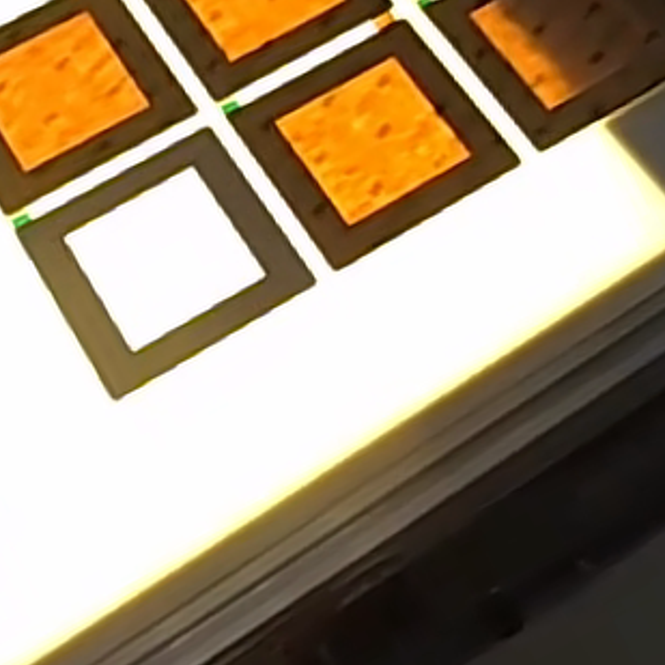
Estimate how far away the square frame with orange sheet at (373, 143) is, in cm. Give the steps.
Edges: (280, 195), (459, 86)
True size ≈ 7.7 cm
Size in pixels = √((459 − 280)² + (195 − 86)²) = 210 px
Focal length ≈ 1300 px
Depth = focal length × true size ÷ size in pixels = 1300 × 7.7 ÷ 210 = 47.7 cm
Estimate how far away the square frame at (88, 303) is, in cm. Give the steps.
Edges: (63, 316), (261, 199)
True size ≈ 8.1 cm
Size in pixels = √((261 − 63)² + (316 − 199)²) = 230 px
Depth = focal length × true size ÷ size in pixels = 1300 × 8.1 ÷ 230 = 45.8 cm
